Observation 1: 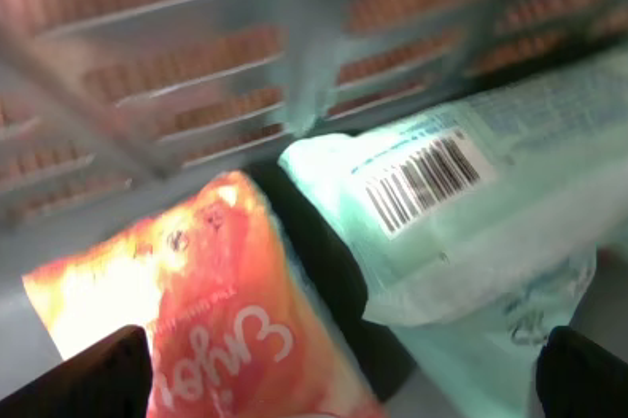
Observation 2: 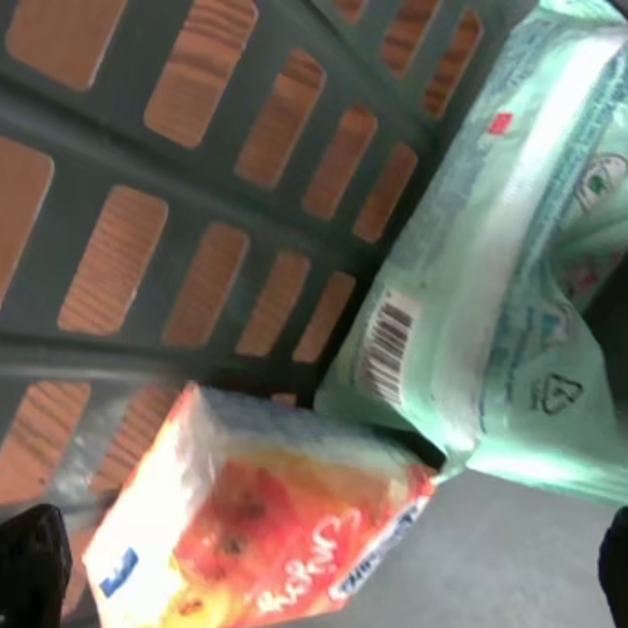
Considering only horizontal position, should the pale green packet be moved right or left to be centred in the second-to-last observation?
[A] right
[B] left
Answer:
[B]
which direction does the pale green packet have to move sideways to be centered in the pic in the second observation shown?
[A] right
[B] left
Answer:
[B]
